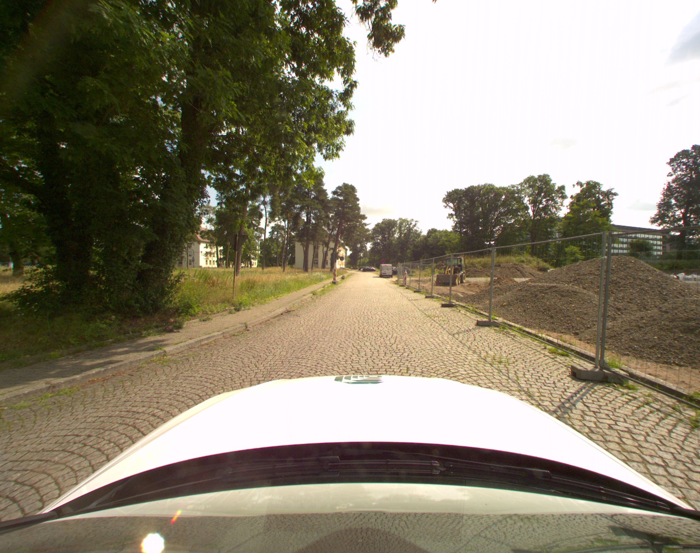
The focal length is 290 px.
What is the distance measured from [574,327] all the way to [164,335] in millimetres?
10421

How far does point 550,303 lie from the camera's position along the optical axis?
360 inches

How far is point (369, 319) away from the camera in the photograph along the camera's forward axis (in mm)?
8240

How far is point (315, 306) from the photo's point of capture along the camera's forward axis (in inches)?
449

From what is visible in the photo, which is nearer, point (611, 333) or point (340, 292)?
point (611, 333)

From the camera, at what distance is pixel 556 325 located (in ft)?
27.4

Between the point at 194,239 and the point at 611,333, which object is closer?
the point at 611,333

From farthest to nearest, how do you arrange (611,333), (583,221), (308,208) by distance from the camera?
(583,221)
(308,208)
(611,333)

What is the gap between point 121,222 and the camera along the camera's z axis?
6866mm

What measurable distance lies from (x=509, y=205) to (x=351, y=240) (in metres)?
49.8

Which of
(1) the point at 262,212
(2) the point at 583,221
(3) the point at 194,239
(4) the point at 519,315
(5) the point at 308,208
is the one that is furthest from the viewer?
(2) the point at 583,221

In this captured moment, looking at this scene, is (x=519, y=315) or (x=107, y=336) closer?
(x=107, y=336)

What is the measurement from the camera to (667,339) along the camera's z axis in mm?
5925

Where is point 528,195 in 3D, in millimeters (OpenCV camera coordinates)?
(48213, -21696, 77262)

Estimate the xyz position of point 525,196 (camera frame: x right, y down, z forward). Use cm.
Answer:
(4822, -2167, 7839)

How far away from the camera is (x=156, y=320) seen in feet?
24.1

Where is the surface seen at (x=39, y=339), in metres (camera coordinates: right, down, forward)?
(-5.61, 1.13, 5.39)

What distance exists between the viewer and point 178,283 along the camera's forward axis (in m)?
8.19

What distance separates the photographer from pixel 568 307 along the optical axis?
867cm

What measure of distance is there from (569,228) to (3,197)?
7937 cm

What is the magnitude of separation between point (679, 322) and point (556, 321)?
263 centimetres

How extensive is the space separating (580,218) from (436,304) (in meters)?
69.5

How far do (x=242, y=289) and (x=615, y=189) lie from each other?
276 feet
